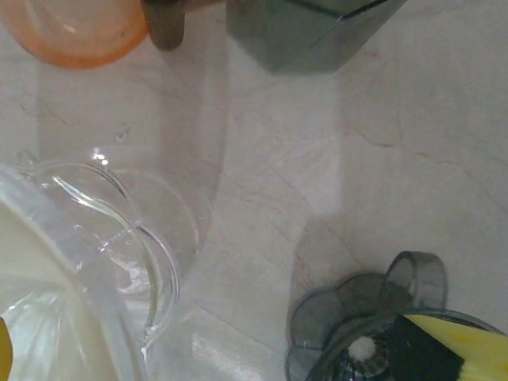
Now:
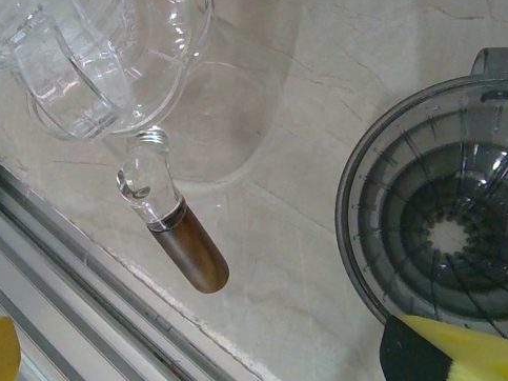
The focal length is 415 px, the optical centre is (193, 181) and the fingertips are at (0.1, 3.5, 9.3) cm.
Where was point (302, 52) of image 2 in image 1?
[231, 166]
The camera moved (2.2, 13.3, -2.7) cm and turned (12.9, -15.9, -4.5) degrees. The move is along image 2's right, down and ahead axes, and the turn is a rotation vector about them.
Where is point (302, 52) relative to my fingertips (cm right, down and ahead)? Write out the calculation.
In image 1: (231, 166)
Lens distortion: small
Without the rotation = (231, 166) rotated by (-12.9, 15.9, 4.5) degrees = (353, 271)
Shift in y = 271 - 52 = 219 px
Pixels from centre = 271 - 181 = 90 px
Depth = (focal length · move down - pixels from centre · move ahead) / shift = (415 · 13.3 - 90 · (-2.7)) / 219 = (5519.5 - (-243)) / 219 = 5762.5 / 219 = 26.3 cm
Right of the camera = (x - centre x) · depth / focal length = (302 - 193) · 26.3 / 415 = 6.9 cm
Down from the camera = (y - centre y) · depth / focal length = (52 - 181) · 26.3 / 415 = -8.2 cm
Offset = (right, down, depth) - fingertips = (6.9, -8.2, 26.3) - (0.1, 3.5, 9.3) = (6.8, -11.7, 17.0) cm
If I closed now, would that point be between the fingertips? no
